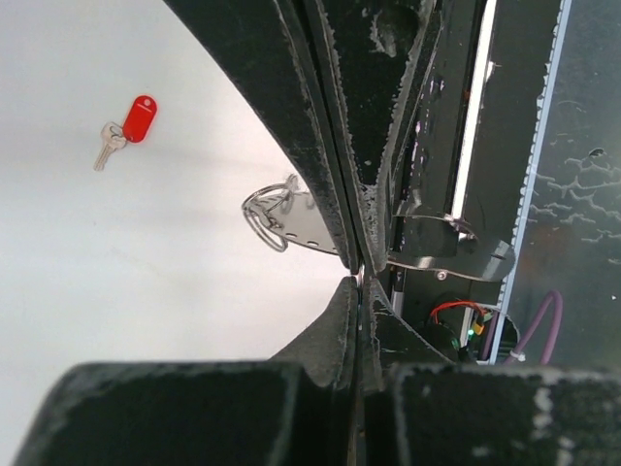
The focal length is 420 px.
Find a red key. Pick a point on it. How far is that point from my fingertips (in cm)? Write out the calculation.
Where the fingertips would meet: pixel (360, 284), depth: about 14.9 cm
Red key: pixel (144, 107), depth: about 40.6 cm
Forward = object depth - fingertip depth = 40.6 - 14.9 = 25.7 cm
Right of the fingertips: about -21.5 cm
Down from the fingertips: about -14.3 cm
Distance = sqrt(forward^2 + right^2 + down^2) = sqrt(25.7^2 + (-21.5)^2 + (-14.3)^2) = 36.4 cm
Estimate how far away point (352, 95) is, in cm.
8.1
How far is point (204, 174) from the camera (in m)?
0.429
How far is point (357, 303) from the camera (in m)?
0.114
